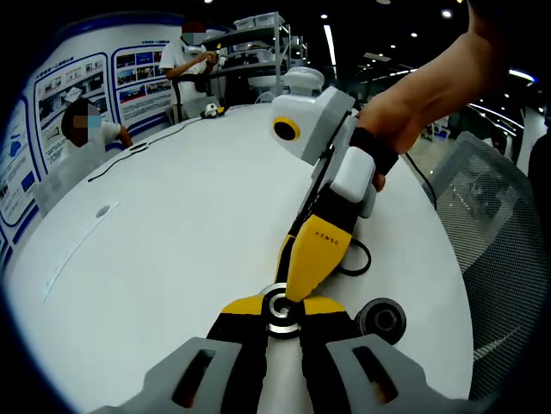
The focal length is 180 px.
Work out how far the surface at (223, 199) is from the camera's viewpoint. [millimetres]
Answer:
252 millimetres
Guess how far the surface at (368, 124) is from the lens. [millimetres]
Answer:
131 millimetres
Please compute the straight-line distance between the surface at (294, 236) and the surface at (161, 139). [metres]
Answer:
0.827 metres
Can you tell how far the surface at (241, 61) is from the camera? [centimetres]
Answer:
168.2 centimetres
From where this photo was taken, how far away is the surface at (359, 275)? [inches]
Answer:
5.9 inches
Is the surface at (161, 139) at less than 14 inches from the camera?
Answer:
no
